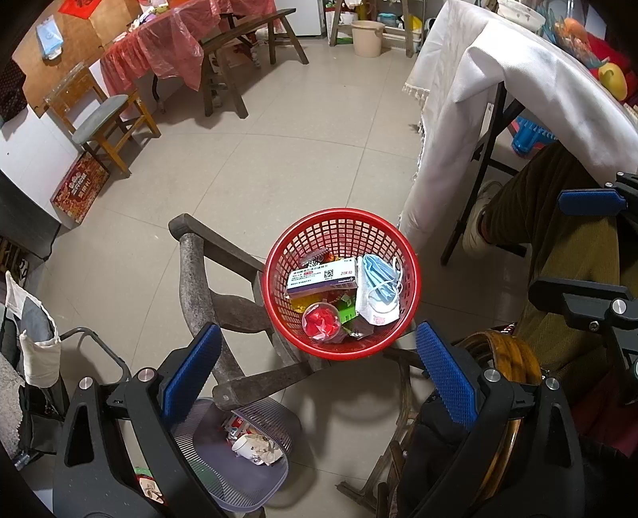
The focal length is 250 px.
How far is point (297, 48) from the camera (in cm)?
130.3
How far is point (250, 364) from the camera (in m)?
0.676
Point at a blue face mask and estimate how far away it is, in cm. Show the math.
Pixel: (384, 285)
Endpoints: (382, 259), (382, 302)
Apparent size = 302 - 259 = 43 px
Real size: about 6.2 cm
Depth = focal length * real size / apparent size = 250 * 6.2 / 43 = 36.0 cm
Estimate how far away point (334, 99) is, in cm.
116.8
